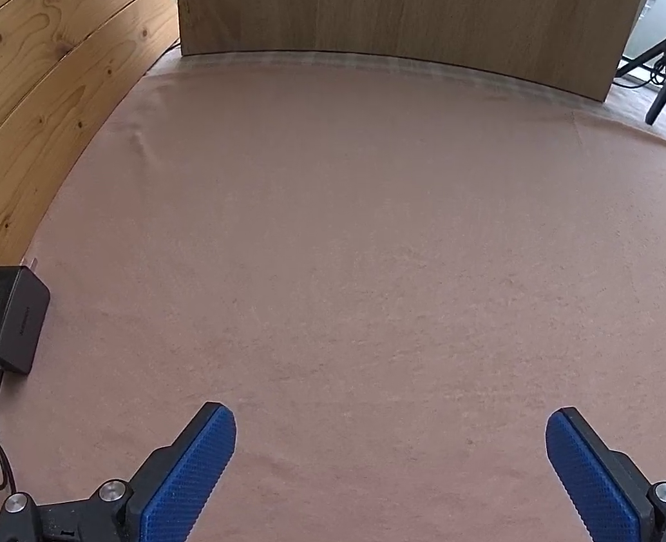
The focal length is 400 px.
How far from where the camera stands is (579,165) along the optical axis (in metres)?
0.318

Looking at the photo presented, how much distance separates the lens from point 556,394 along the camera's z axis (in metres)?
0.203

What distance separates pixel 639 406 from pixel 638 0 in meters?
0.463

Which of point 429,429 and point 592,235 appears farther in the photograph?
point 592,235

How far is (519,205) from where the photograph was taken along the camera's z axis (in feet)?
0.936

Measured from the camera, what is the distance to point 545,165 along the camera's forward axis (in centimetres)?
31.4

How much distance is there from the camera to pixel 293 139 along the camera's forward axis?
12.72 inches

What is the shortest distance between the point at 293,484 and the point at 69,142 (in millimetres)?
353

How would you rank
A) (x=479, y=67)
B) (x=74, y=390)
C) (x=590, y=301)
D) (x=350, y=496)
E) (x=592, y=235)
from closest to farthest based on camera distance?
(x=350, y=496) → (x=74, y=390) → (x=590, y=301) → (x=592, y=235) → (x=479, y=67)

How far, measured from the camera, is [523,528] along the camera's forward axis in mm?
162

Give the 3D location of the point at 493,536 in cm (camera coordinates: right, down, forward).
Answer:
(8.0, 14.0, 16.1)

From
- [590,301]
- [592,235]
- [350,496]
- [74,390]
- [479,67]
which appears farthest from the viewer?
[479,67]

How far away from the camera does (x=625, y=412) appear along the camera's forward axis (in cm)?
19.2

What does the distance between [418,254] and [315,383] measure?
11.0cm

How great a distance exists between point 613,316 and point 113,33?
0.554 meters

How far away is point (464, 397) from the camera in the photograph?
0.674 feet

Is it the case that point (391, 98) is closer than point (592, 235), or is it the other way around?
point (592, 235)

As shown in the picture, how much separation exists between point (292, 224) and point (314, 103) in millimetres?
151

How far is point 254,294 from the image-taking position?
242mm

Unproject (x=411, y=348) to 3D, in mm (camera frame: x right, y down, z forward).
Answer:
(45, 45, 223)

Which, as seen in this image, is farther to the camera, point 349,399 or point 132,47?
point 132,47

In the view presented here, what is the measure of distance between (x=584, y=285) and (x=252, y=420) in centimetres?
24.2

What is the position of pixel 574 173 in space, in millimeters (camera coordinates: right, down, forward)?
(221, -95, 311)
